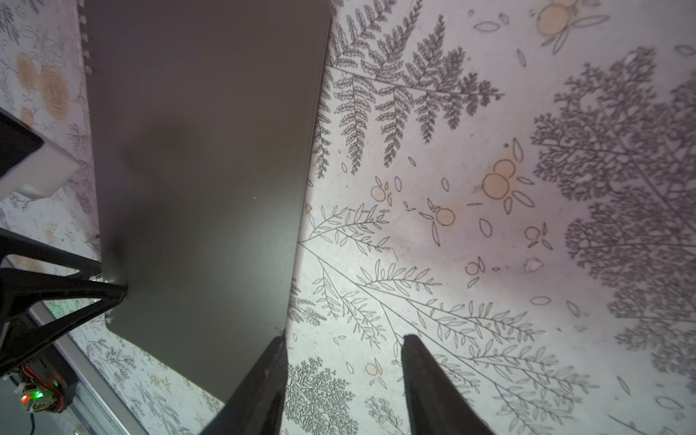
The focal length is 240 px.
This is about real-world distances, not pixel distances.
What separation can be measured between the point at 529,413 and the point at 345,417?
0.106m

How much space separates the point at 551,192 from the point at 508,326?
0.061 m

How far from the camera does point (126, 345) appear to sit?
0.240 meters

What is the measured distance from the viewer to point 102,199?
0.208 metres

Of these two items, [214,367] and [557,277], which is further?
[214,367]

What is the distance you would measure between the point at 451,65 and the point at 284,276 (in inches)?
5.48

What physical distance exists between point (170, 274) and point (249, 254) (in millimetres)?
84

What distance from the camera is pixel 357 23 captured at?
115 mm

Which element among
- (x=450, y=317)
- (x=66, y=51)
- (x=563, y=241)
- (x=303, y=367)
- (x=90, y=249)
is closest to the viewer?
(x=563, y=241)

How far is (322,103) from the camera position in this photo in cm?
12.8

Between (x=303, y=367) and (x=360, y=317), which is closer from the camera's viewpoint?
(x=360, y=317)

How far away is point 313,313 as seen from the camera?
156 mm

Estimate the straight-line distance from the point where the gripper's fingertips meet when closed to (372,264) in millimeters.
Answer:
49

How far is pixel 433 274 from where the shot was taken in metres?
0.124

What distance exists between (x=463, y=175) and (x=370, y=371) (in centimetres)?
11.9

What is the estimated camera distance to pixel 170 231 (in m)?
0.186

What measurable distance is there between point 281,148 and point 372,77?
61 mm

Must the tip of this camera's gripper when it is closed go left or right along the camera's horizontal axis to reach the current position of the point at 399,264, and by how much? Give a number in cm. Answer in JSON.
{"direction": "right", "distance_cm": 2.9}

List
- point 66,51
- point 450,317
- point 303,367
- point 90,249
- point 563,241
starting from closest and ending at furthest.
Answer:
1. point 563,241
2. point 450,317
3. point 303,367
4. point 66,51
5. point 90,249

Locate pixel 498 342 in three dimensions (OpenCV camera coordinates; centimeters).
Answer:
(7.7, 6.0, 12.0)

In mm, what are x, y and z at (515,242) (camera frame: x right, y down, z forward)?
(77, 12, 109)

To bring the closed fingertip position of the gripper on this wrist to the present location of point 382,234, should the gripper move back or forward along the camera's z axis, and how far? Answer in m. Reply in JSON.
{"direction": "forward", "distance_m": 0.035}

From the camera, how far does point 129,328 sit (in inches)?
9.07

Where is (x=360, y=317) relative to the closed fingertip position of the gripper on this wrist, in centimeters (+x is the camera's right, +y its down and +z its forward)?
(1.0, 0.7, 4.9)

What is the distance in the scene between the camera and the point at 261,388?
0.069 meters

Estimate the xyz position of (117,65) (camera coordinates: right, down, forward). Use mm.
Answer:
(-161, -98, 173)
